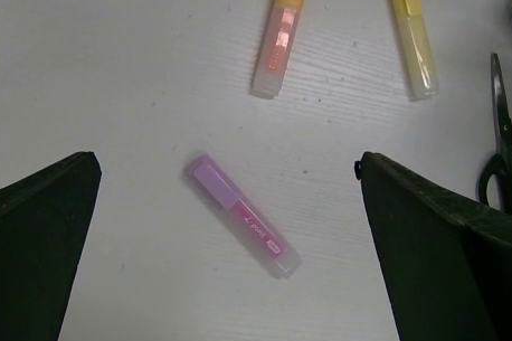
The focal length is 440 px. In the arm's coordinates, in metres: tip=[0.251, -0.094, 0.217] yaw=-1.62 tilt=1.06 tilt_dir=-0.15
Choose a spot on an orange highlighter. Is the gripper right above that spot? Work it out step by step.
Orange highlighter: at (282, 29)
Going straight down, the gripper lands at: (196, 175)
Gap right in the image ≈ 0.070 m
Gap up in the image ≈ 0.120 m
Image right, in the arm's axes = (cos(yaw), sin(yaw)) = (cos(-1.62), sin(-1.62)) = (-0.049, -0.999)
Image up, in the arm's axes = (-sin(yaw), cos(yaw)) = (0.999, -0.049)
Move = gap right × image right + gap up × image up = 0.070 × (-0.049, -0.999) + 0.120 × (0.999, -0.049) = (0.116, -0.076) m
Target = tip + move = (0.251, -0.094) + (0.116, -0.076) = (0.367, -0.170) m
Distance to move = √(0.116² + (-0.076)²) = 0.139 m
Lined up (within 0.02 m)? 0.139 ≥ 0.02, so no
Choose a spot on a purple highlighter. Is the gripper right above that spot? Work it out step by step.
Purple highlighter: at (243, 216)
Going straight down, the gripper lands at: (196, 175)
Gap right in the image ≈ 0.037 m
Gap up in the image ≈ -0.032 m
Image right, in the arm's axes = (cos(yaw), sin(yaw)) = (cos(-1.62), sin(-1.62)) = (-0.049, -0.999)
Image up, in the arm's axes = (-sin(yaw), cos(yaw)) = (0.999, -0.049)
Move = gap right × image right + gap up × image up = 0.037 × (-0.049, -0.999) + (-0.032) × (0.999, -0.049) = (-0.034, -0.035) m
Target = tip + move = (0.251, -0.094) + (-0.034, -0.035) = (0.217, -0.129) m
Distance to move = √((-0.034)² + (-0.035)²) = 0.049 m
Lined up (within 0.02 m)? 0.049 ≥ 0.02, so no
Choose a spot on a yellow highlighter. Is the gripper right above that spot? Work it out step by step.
Yellow highlighter: at (411, 34)
Going straight down, the gripper lands at: (196, 175)
Gap right in the image ≈ 0.189 m
Gap up in the image ≈ 0.122 m
Image right, in the arm's axes = (cos(yaw), sin(yaw)) = (cos(-1.62), sin(-1.62)) = (-0.049, -0.999)
Image up, in the arm's axes = (-sin(yaw), cos(yaw)) = (0.999, -0.049)
Move = gap right × image right + gap up × image up = 0.189 × (-0.049, -0.999) + 0.122 × (0.999, -0.049) = (0.113, -0.195) m
Target = tip + move = (0.251, -0.094) + (0.113, -0.195) = (0.364, -0.289) m
Distance to move = √(0.113² + (-0.195)²) = 0.225 m
Lined up (within 0.02 m)? 0.225 ≥ 0.02, so no
